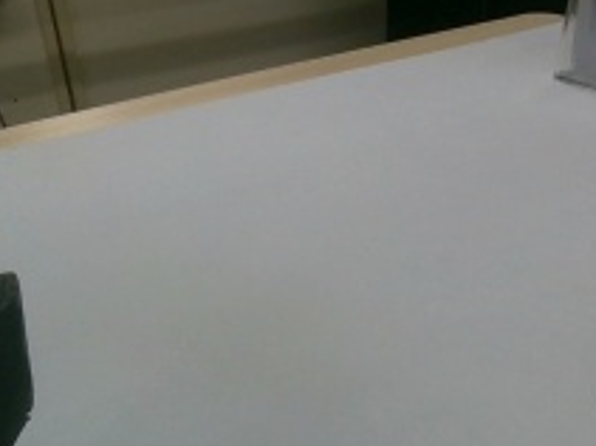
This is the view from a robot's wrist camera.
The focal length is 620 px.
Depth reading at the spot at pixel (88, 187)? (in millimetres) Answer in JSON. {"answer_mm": 331}
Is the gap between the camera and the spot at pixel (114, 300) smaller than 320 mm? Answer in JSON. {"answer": true}
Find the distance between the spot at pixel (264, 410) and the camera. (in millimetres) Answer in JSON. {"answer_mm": 198}
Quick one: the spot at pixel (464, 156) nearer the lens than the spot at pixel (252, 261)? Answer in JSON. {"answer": false}
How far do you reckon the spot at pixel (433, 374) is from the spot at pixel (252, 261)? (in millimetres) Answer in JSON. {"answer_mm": 96}
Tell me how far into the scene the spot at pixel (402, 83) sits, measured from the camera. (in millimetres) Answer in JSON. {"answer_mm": 466}
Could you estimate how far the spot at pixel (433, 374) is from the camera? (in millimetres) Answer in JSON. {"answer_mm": 212}
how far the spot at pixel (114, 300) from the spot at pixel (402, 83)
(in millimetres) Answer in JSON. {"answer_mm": 298}
